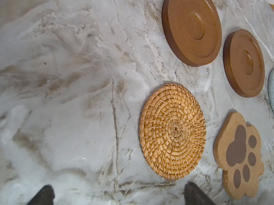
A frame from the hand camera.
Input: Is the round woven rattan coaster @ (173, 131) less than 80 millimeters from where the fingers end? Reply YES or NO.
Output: NO
